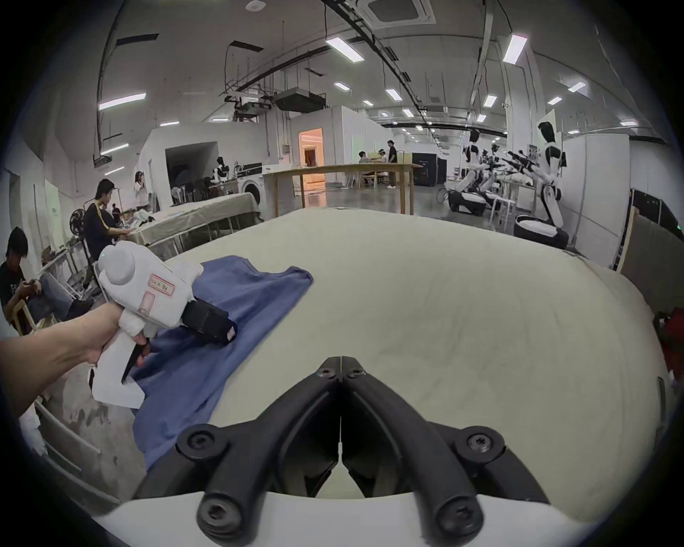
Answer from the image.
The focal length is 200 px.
[request] What is the depth value of the spot at pixel (210, 300) in centimetres? Just the number.
[reply] 34
[request] Find the distance between the spot at pixel (358, 201) and the camera. Give it in centimetres. Just the number.
[reply] 462
[request] How far away does the spot at pixel (251, 165) sit from the point where this was shot in centimetres? Just the number.
[reply] 601
[request] How much greater is the camera distance to the spot at pixel (440, 300) than to the spot at pixel (465, 332) in centimetres? Just the number.
[reply] 8
[request] Is the spot at pixel (456, 416) in excess of 6.9 cm from the lens?
[reply] Yes
[request] How far from the camera would you say the spot at pixel (361, 236) is in centimetres? Just the number.
[reply] 69
